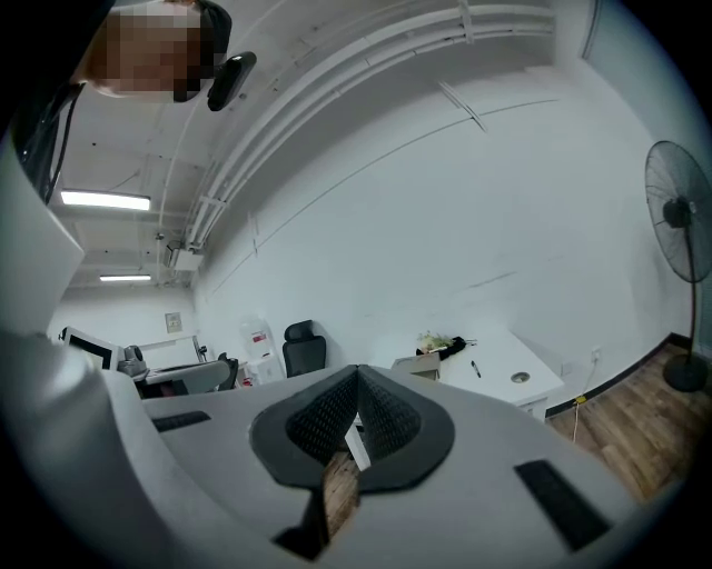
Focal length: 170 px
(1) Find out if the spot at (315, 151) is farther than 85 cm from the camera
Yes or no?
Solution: yes
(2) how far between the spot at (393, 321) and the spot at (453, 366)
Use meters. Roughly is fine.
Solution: 0.52 m
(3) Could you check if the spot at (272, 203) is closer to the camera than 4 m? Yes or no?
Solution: yes
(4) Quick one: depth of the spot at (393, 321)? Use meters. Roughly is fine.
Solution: I'd estimate 1.16 m.
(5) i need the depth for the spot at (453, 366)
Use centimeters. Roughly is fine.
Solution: I'd estimate 71 cm.
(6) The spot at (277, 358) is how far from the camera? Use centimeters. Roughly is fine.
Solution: The depth is 189 cm.
